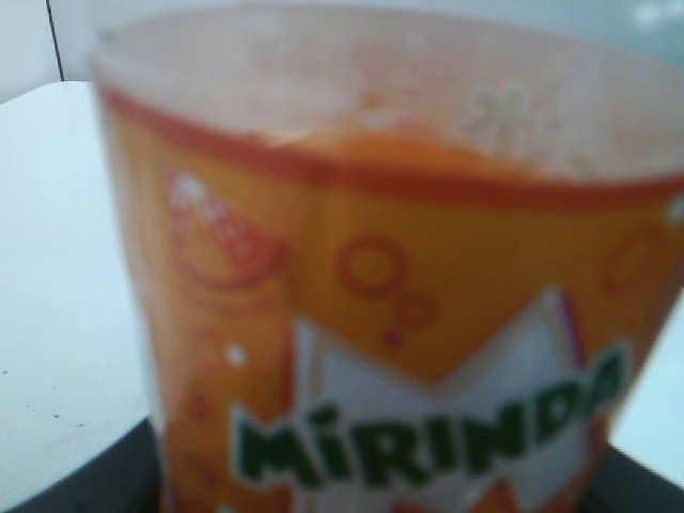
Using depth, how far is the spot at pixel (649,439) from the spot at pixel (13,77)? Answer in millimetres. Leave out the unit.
475
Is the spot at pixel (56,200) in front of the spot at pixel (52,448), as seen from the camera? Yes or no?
No
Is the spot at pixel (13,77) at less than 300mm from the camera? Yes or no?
No
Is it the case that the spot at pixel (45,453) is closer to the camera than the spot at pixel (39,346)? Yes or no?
Yes
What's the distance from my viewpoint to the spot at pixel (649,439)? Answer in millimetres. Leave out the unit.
198
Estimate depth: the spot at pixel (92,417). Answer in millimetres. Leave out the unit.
191
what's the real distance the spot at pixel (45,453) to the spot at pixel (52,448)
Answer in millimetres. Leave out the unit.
3
